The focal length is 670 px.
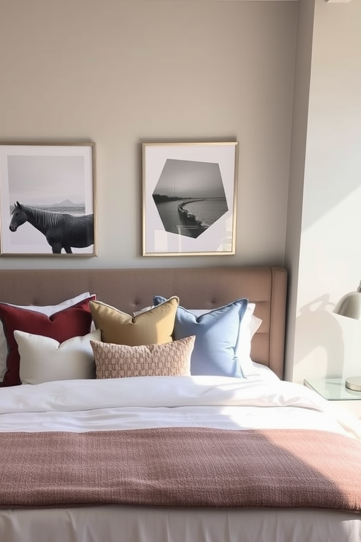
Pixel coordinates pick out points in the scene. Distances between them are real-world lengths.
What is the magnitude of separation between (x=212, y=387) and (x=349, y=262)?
1.25 metres

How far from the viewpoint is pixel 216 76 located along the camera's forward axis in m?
3.86

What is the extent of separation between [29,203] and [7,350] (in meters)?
0.86

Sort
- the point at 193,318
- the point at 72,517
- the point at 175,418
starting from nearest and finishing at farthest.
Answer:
the point at 72,517
the point at 175,418
the point at 193,318

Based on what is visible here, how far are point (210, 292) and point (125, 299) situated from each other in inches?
19.2

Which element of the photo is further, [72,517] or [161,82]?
[161,82]

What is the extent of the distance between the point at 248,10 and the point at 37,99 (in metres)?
1.25

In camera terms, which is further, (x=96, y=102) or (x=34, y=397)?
(x=96, y=102)

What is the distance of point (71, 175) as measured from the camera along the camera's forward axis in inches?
149

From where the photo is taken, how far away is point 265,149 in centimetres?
394

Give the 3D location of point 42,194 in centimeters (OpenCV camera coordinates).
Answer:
(-78, -43, 377)

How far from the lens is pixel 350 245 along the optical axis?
3754 millimetres

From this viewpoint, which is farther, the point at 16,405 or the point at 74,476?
the point at 16,405

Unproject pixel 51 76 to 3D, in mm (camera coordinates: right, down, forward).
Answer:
(-711, -1057, 3743)

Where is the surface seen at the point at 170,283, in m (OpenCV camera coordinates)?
(-0.06, 0.07, 3.82)

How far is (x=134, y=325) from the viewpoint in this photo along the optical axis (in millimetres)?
3311

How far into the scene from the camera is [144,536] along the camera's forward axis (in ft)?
6.57

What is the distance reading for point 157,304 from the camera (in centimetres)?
358

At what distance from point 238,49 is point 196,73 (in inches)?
10.4

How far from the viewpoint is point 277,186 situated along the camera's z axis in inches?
157

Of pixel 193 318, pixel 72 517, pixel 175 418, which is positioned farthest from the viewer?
pixel 193 318

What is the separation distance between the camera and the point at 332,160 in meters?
3.71

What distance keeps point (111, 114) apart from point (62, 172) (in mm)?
422
